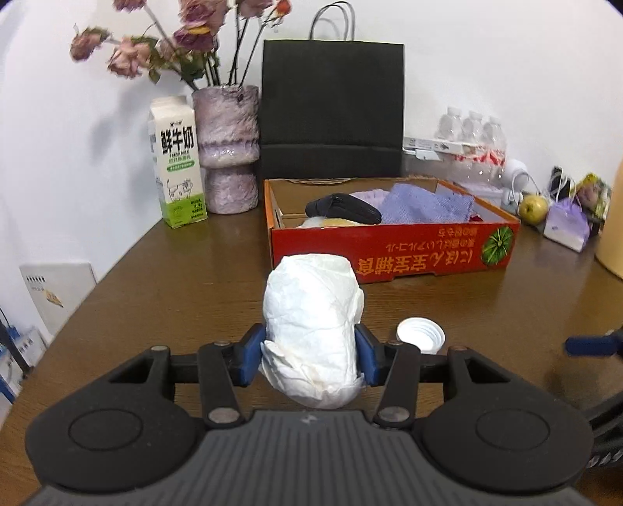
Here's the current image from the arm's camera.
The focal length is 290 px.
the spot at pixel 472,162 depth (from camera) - 54.8 cm
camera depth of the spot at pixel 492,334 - 23.1 cm
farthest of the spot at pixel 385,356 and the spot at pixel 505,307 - the spot at pixel 505,307
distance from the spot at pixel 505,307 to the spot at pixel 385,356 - 24.5 cm
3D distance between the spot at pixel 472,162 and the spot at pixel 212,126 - 53.7 cm
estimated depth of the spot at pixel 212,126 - 43.4 cm
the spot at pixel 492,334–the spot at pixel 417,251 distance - 12.0 cm
